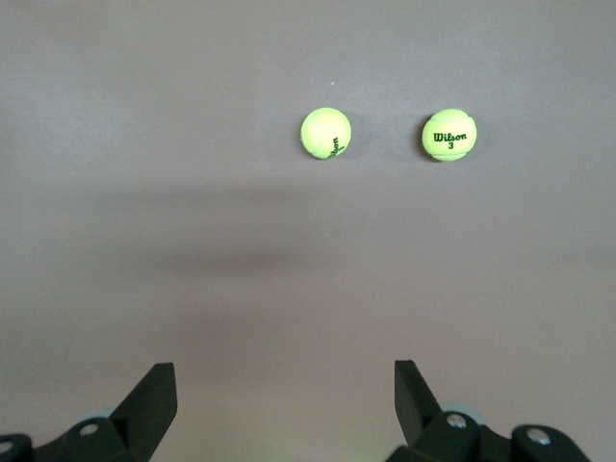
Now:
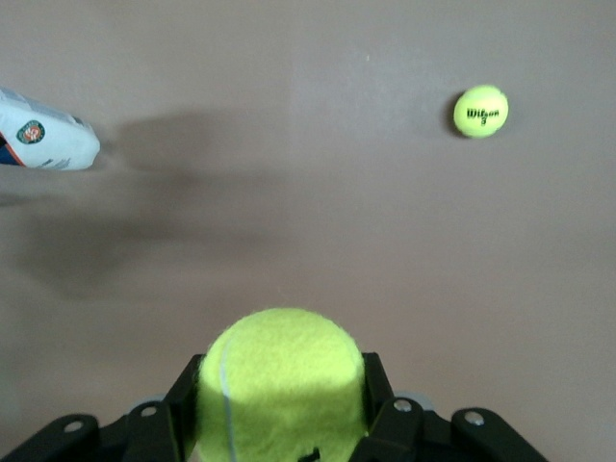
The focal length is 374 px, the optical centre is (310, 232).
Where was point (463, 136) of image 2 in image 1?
[433, 159]
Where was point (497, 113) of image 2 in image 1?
[464, 136]
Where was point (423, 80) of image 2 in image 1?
[391, 104]
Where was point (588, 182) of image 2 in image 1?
[566, 204]
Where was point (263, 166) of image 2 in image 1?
[231, 194]
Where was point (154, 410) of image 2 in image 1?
on the gripper
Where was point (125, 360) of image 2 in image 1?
[96, 395]
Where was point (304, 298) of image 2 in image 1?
[278, 328]
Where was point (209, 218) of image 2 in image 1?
[178, 248]
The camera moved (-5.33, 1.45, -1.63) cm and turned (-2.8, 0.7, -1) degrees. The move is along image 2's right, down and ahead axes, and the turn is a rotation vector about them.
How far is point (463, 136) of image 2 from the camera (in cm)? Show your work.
Match in image 1: (433, 159)
Lens distortion: small
Without the rotation = (433, 159) rotated by (2.8, -0.7, 1) degrees = (431, 142)
Parallax in x = 431 - 463 = -32 px
Pixels from centre = 431 - 310 = 121 px
Depth = (focal length × move right - pixels from centre × move ahead) / parallax = (374 × (-5.33) - 121 × (-1.63)) / (-32) = (-1993.42 - (-197.23)) / (-32) = -1796.19 / (-32) = 56.1 cm
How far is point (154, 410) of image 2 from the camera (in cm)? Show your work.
Match in image 1: it moves with the camera, so can't triangulate
Estimated depth ≈ 11.1 cm
